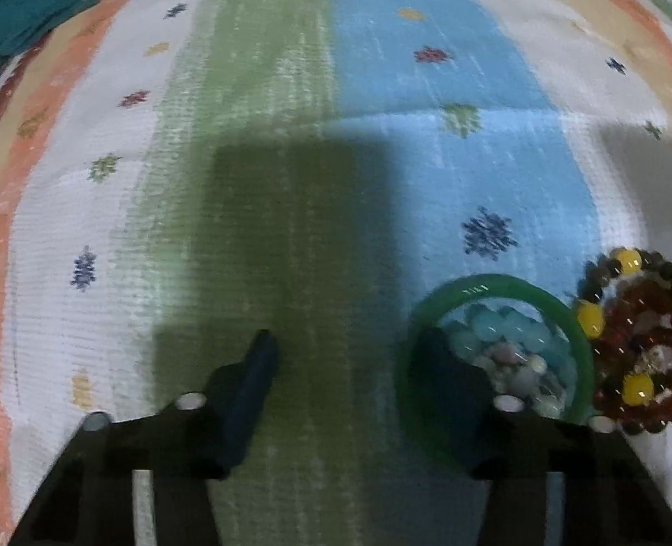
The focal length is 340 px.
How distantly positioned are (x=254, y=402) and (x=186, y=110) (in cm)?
15.5

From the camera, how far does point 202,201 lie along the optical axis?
13.9 centimetres

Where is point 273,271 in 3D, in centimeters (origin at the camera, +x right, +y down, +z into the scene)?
(-2.4, 0.0, 12.8)

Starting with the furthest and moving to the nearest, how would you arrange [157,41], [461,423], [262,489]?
1. [157,41]
2. [262,489]
3. [461,423]

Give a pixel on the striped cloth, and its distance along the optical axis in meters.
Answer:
(287,112), 0.152 meters

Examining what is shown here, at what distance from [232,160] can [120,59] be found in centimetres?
17.4

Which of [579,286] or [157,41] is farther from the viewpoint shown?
[157,41]

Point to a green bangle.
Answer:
(502, 289)

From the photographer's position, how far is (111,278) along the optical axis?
0.130 meters

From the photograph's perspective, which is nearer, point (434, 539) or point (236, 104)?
point (434, 539)

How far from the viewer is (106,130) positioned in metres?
0.161

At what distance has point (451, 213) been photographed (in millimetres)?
130

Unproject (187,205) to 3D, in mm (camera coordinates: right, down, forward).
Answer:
(-66, -29, 139)

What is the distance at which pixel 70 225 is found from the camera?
0.141m

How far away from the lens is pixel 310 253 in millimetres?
129

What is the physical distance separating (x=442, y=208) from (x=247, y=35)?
172 mm

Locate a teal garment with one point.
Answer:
[29,3]

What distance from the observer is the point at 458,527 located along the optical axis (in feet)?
0.306

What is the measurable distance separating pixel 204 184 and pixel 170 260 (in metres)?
0.038

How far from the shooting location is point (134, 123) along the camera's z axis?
0.160 meters
